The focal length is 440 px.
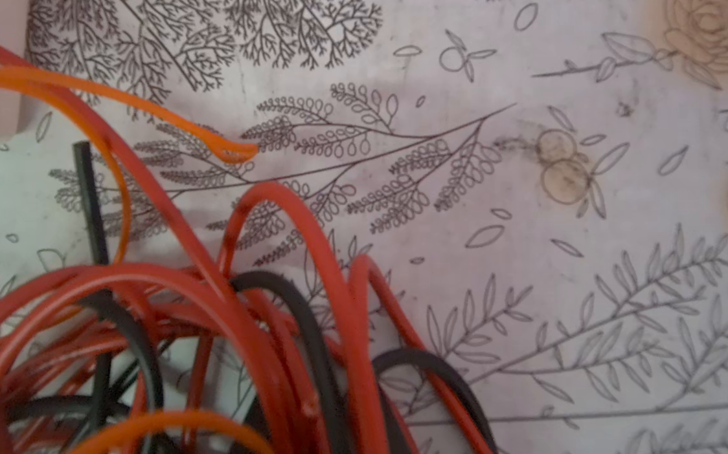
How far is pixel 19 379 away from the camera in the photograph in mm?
89

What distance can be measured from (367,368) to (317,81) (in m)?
0.062

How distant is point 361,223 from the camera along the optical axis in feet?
0.339

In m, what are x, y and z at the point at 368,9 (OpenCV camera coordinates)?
(0.001, -0.050, 0.101)

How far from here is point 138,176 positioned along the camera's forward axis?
88 millimetres

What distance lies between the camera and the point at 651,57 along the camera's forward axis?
10.5cm

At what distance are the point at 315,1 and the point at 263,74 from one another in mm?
21

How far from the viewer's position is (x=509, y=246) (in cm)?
10.5

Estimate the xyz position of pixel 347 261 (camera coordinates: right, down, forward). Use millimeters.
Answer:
(-4, 7, 104)

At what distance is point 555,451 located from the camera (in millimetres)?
107

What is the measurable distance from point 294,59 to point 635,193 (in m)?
0.084

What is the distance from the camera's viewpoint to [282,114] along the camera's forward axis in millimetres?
101

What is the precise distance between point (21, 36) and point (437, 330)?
0.119 metres

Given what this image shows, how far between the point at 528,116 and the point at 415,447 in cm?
7.4

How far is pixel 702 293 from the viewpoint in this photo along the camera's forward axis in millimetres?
107

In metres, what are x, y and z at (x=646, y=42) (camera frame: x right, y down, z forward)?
(0.066, -0.041, 0.104)

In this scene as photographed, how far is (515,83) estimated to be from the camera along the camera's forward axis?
0.339ft

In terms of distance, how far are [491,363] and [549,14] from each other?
0.253 feet
